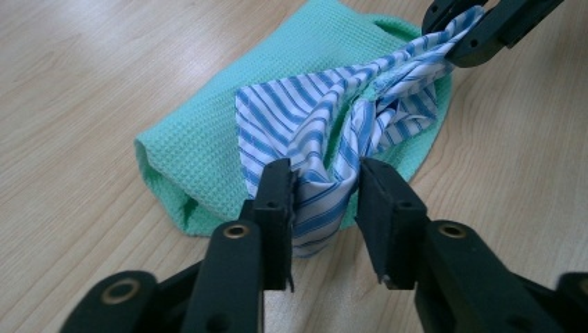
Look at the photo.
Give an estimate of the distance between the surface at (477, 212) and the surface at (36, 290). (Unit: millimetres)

208 mm.

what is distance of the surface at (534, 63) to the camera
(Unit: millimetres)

182 mm.

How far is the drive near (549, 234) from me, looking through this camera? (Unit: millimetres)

I don't see a drive.

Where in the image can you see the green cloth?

(201, 146)

